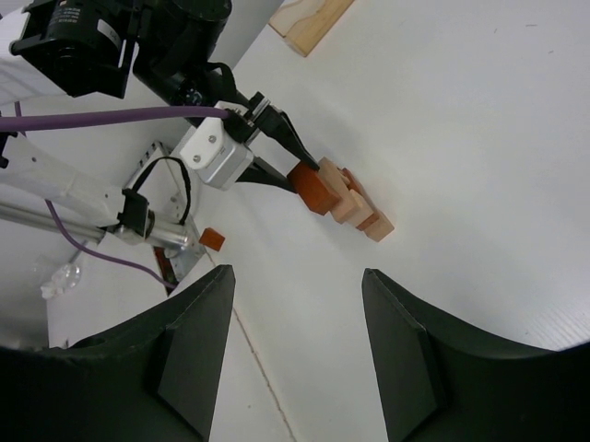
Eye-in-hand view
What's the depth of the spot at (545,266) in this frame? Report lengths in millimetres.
364mm
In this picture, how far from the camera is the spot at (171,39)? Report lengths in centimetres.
29.9cm
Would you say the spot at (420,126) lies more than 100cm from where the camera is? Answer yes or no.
no
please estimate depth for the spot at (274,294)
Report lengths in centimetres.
56.7cm
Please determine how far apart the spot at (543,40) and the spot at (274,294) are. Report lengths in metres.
0.488m
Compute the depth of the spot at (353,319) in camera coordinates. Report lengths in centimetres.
47.4cm
